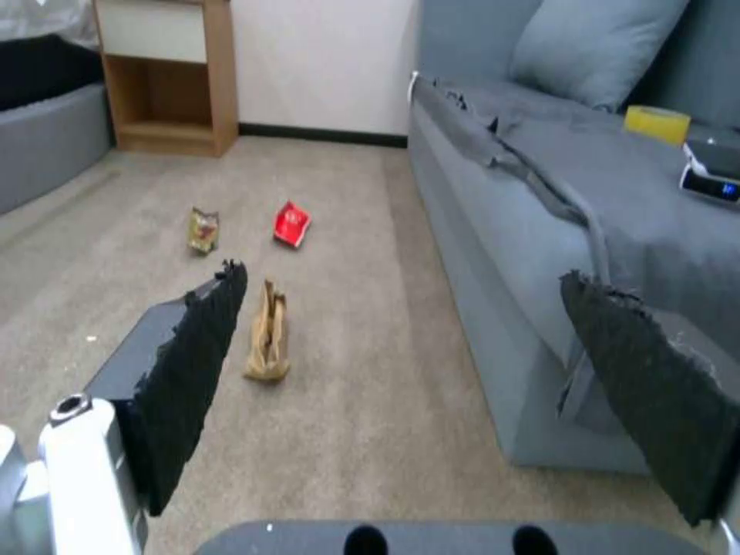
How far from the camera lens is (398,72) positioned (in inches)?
68.79

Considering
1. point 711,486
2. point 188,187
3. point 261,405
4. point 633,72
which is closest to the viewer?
point 711,486

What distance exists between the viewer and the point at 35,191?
1097 millimetres

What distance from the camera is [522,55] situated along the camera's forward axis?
142.0 cm

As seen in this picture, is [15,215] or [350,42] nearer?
[15,215]

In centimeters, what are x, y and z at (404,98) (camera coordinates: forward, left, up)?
(178.9, -16.0, 64.3)

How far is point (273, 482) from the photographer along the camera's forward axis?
0.52 meters

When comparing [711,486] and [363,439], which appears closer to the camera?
[711,486]

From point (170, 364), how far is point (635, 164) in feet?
2.38

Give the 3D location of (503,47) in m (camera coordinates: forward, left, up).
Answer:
(1.540, -0.547, 0.713)

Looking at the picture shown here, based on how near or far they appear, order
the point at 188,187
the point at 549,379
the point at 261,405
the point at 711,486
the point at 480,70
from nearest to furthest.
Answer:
the point at 711,486 → the point at 549,379 → the point at 261,405 → the point at 188,187 → the point at 480,70

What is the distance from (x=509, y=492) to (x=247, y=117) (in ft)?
5.50

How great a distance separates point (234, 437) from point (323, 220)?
685 millimetres

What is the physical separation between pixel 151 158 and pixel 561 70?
1.49 m

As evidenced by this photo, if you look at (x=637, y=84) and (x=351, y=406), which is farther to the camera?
(x=637, y=84)

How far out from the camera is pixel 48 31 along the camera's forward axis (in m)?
1.13

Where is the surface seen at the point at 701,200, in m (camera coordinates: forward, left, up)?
(0.498, -0.441, 0.078)

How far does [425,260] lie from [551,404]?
1.812 ft

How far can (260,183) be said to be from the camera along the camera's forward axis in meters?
1.36

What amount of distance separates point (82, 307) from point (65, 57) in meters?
0.89

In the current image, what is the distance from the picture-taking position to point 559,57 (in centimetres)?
116.8

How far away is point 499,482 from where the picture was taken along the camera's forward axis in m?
0.56

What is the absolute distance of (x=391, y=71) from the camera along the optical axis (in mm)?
1744
